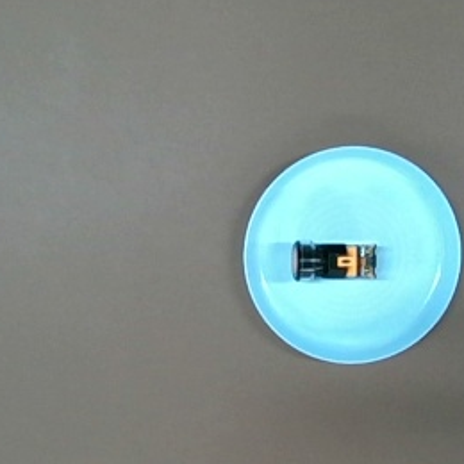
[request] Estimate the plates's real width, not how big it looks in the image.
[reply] 188 millimeters
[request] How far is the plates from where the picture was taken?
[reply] 610 millimeters
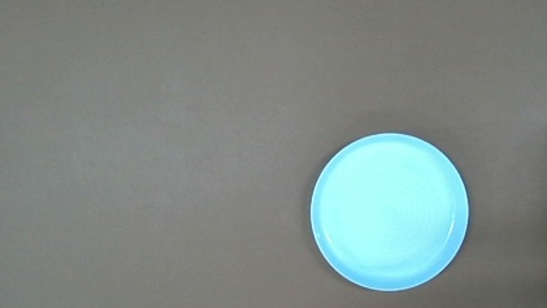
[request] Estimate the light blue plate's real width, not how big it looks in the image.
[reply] 188 millimeters
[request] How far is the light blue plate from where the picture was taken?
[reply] 606 millimeters
